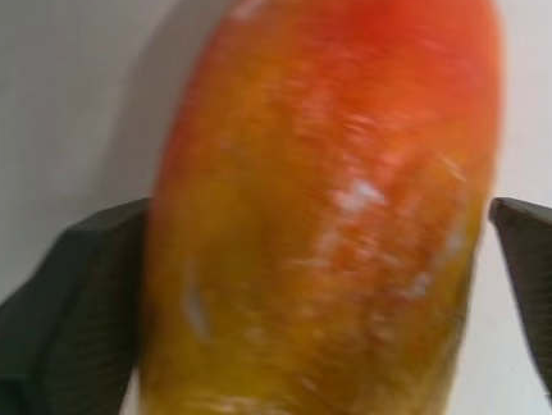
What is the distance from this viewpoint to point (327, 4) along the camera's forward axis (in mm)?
67

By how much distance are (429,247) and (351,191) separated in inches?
0.62

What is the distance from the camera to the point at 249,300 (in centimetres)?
6.5

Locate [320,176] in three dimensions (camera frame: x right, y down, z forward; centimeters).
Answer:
(0.6, -0.4, 6.4)

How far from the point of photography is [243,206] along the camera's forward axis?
66 mm

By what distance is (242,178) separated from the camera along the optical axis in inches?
2.63

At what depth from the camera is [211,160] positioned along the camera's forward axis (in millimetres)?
69

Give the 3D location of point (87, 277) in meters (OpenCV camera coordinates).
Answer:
(-0.024, 0.009, 0.067)

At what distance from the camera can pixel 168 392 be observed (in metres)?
0.072

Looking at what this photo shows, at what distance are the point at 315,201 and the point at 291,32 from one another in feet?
0.077

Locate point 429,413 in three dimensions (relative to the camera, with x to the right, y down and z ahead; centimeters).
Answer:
(2.5, 3.3, 8.3)

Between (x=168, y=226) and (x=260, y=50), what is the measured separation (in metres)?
0.028

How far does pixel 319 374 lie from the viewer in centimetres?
6.6

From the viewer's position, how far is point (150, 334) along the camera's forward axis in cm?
7.4

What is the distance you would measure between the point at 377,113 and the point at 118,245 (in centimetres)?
4.1

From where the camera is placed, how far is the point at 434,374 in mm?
77

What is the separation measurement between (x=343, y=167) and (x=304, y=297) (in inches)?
0.67
